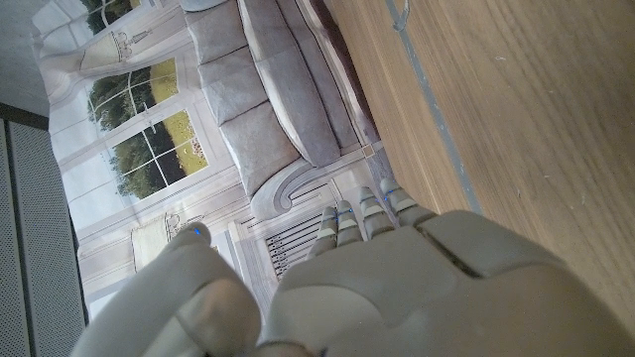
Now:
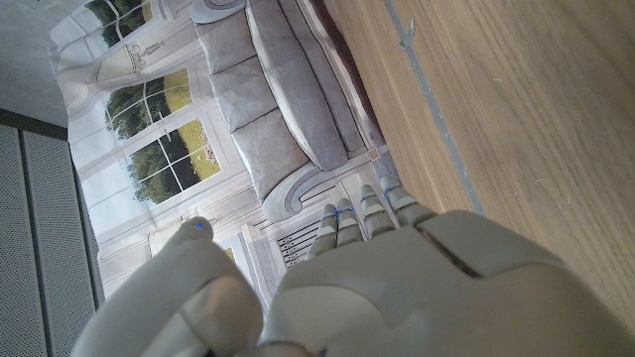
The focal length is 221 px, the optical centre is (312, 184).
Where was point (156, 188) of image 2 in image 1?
[140, 183]
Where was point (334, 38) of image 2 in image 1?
[329, 28]
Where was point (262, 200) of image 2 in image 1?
[250, 197]
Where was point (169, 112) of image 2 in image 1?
[154, 103]
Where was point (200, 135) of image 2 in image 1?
[187, 127]
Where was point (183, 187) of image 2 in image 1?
[168, 182]
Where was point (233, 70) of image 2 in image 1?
[223, 61]
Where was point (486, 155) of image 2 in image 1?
[486, 148]
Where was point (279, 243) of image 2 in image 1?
[267, 242]
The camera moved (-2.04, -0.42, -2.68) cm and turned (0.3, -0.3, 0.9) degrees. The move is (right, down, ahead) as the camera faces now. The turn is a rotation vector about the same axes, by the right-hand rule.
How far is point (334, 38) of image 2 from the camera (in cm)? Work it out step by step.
Same point in image 1: (329, 28)
Lens distortion: small, but non-square pixels can throw off triangulation
Depth by eye ≈ 62.2 cm
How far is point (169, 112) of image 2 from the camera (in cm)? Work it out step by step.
Same point in image 1: (154, 103)
Lens distortion: small
Corrected for the turn = (154, 103) rotated by (-0.3, 0.3, -0.9) degrees = (155, 107)
Disparity in x = 155 − 169 = -14 px
Pixels from centre = 155 − 312 = -157 px
Depth = (focal length × move right − pixels from centre × move ahead) / disparity = (221 × (-2.04) − (-157) × (-2.68)) / (-14) = (-450.84 − 420.76) / (-14) = -871.6 / (-14) = 62.3 cm
